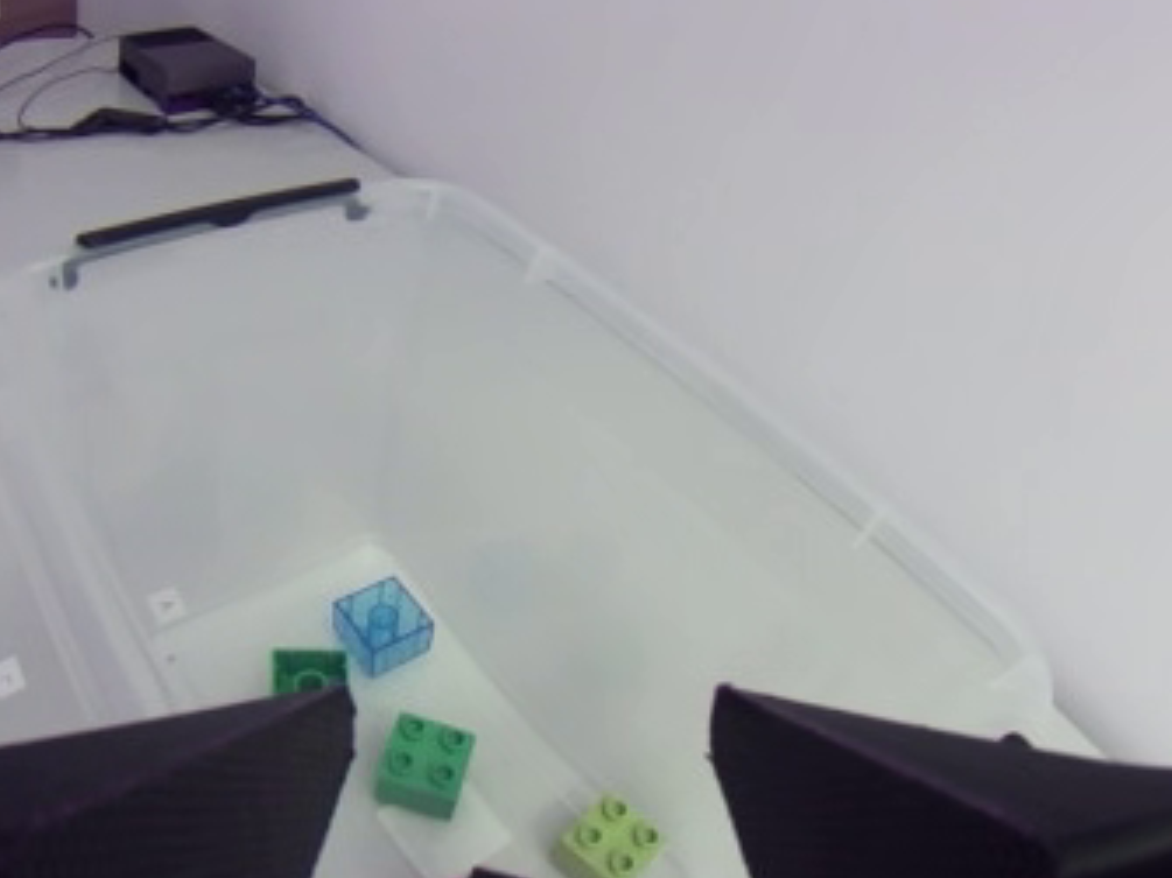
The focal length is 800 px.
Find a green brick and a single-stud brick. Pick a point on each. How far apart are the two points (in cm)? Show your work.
Green brick: pixel (610, 848), depth ≈ 27.8 cm
Single-stud brick: pixel (383, 624), depth ≈ 33.0 cm
Offset across the image ≈ 12.1 cm
Depth offset = 33.0 − 27.8 = 5.2 cm
Distance = √(offset across the image² + depth offset²) = √(12.1² + 5.2²) = 13.2 cm
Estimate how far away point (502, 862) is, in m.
0.285
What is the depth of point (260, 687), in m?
0.317
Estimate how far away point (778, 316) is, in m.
0.501
